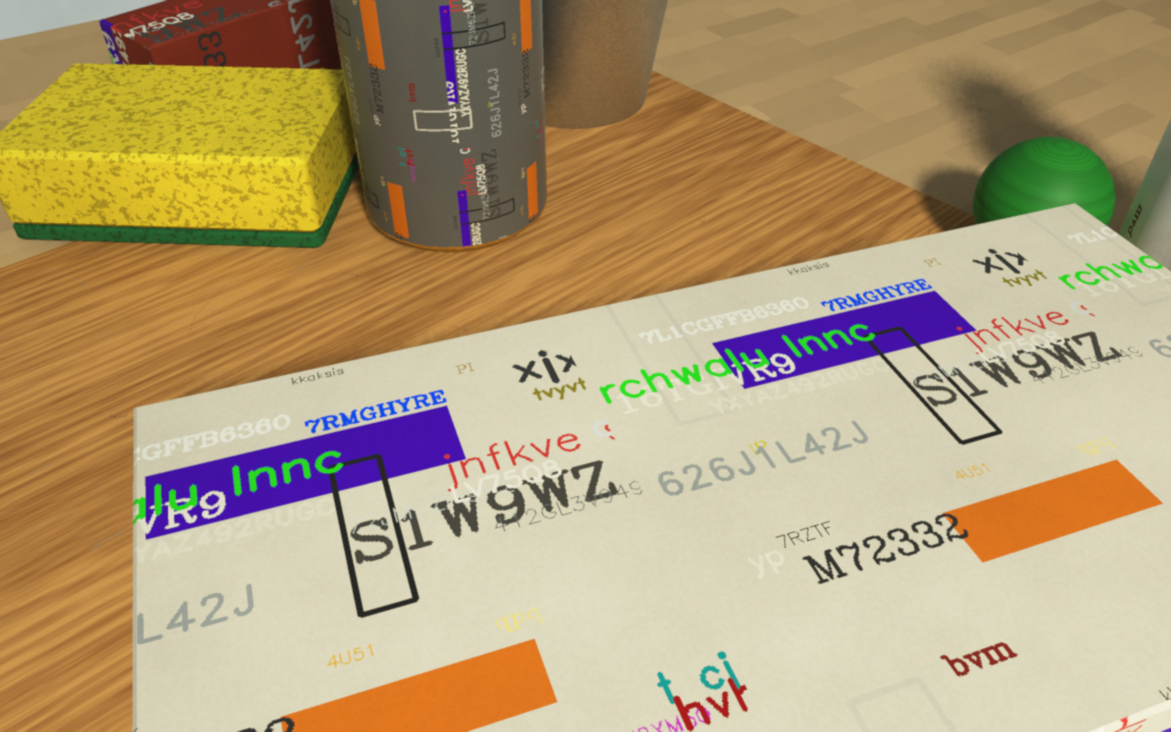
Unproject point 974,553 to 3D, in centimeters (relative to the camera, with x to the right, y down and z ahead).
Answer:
(6.3, 3.0, 15.2)

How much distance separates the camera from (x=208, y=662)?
0.449 feet

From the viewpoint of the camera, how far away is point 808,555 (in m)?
0.152

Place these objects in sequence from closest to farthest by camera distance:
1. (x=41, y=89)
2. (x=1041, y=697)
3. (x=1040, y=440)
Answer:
1. (x=1041, y=697)
2. (x=1040, y=440)
3. (x=41, y=89)

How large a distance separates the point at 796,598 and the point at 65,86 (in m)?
0.331

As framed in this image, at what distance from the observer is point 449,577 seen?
0.148m

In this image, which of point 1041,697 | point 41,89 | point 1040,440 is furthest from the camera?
point 41,89

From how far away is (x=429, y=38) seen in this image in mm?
273

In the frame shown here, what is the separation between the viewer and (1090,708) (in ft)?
0.433

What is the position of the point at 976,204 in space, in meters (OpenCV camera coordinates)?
(0.131, -0.054, 0.314)

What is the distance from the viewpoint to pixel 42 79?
1.415 feet

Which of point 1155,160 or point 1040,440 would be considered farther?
point 1155,160

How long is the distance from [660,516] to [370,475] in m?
0.051

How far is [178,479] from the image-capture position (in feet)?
0.536

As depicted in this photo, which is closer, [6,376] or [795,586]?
[795,586]

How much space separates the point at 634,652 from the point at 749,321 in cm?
8.3

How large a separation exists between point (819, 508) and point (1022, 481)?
37 millimetres

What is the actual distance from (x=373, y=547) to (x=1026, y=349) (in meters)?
0.134

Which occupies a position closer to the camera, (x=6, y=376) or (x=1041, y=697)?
(x=1041, y=697)

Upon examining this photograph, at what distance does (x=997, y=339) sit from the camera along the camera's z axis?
0.193 m

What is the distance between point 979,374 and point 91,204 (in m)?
0.286

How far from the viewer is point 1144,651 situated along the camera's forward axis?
13.9 cm

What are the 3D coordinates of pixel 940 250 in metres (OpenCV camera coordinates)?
(0.082, -0.027, 0.217)
